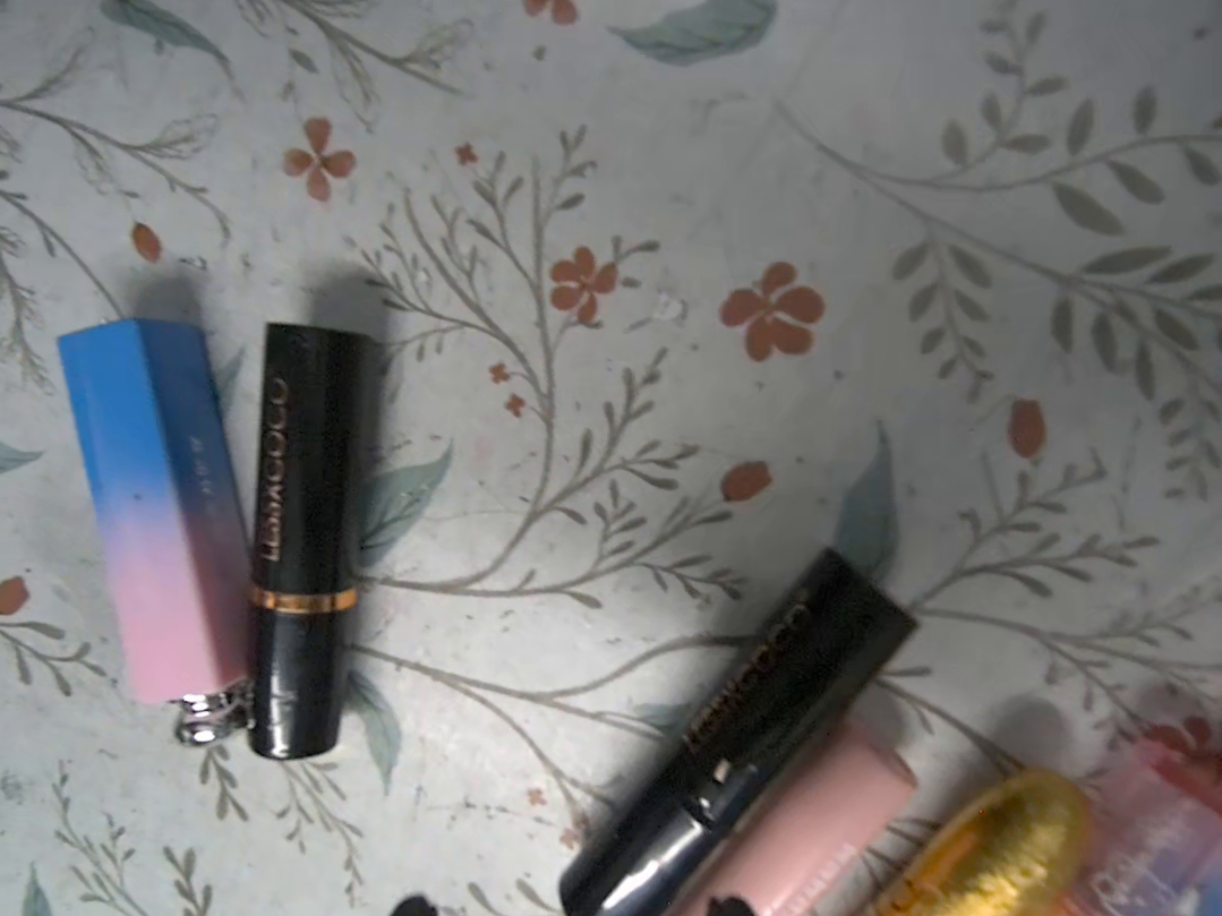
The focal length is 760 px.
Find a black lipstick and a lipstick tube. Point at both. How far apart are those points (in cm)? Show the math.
Black lipstick: pixel (315, 361), depth ≈ 13.6 cm
Lipstick tube: pixel (836, 630), depth ≈ 12.9 cm
Offset across the image ≈ 10.0 cm
Depth offset = 13.6 - 12.9 = 0.7 cm
Straight-line distance = √(offset across the image² + depth offset²) = √(10.0² + 0.7²) = 10.0 cm
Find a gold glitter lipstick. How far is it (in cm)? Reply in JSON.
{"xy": [994, 866], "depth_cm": 13.1}
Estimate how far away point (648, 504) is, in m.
0.148
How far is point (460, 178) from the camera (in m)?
0.146
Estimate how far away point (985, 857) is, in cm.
13.1
